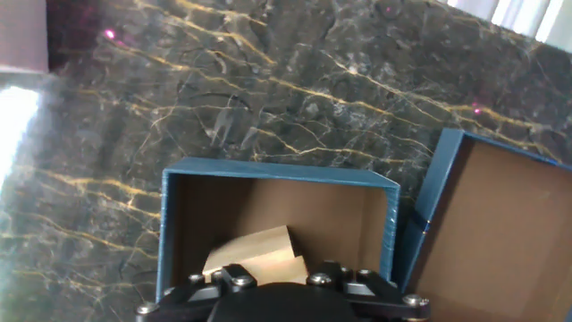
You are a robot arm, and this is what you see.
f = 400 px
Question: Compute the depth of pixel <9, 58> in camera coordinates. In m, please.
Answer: About 0.244 metres from the camera.

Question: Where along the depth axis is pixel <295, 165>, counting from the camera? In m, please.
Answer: I'd say 0.318 metres.

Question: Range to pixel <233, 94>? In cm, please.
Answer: Estimated at 30.8 centimetres.

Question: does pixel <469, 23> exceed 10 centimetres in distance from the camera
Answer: Yes.

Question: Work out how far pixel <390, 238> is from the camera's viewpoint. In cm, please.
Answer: Its depth is about 25.7 centimetres.

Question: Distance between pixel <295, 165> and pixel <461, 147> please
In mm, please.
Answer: 131 millimetres

